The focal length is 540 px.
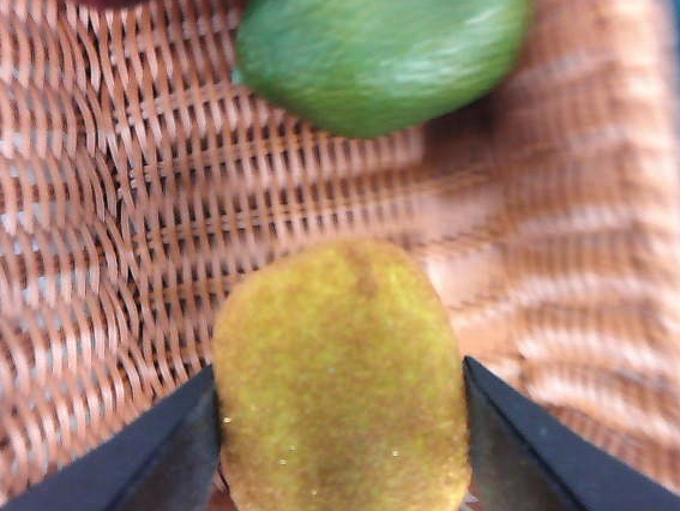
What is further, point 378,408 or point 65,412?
point 65,412

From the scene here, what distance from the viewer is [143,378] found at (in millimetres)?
190

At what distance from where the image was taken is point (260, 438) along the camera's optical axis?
100 mm

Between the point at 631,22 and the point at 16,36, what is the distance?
172mm

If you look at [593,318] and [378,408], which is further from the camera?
[593,318]

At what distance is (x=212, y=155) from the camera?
7.32 inches

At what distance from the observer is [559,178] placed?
0.15 metres

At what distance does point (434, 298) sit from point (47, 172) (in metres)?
0.13

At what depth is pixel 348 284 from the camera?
10.2 cm

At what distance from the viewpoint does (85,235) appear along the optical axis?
17.8 cm

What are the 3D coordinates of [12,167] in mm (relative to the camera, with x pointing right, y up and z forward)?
(-94, 25, 158)

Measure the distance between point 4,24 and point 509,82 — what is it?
15.2cm

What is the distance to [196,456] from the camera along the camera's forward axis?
0.333 ft

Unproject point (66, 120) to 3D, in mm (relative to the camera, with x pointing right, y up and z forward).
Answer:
(-88, 44, 176)

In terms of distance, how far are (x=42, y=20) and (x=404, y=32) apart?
118 millimetres

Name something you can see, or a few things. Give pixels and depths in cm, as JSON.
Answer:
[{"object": "green fruit", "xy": [384, 40], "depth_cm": 13.5}, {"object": "golden fruit", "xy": [342, 389], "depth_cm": 9.9}]

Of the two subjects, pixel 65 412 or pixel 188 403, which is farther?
pixel 65 412

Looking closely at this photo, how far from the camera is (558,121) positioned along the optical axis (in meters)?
0.15
